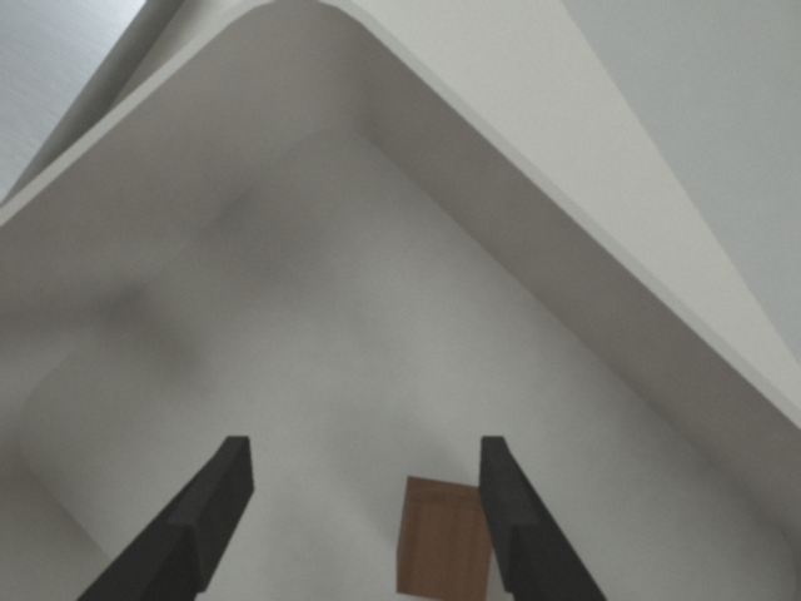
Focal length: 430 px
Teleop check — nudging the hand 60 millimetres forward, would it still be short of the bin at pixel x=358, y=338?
no
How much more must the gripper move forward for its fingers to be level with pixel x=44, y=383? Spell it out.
thirty-one millimetres
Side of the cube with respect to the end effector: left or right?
right
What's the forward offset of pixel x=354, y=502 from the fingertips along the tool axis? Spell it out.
seventeen millimetres
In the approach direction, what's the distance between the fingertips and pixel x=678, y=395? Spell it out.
five millimetres
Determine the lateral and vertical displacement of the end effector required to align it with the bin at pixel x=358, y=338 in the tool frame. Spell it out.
left: five millimetres, up: twenty-six millimetres
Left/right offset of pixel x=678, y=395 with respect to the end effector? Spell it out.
right: ninety-three millimetres
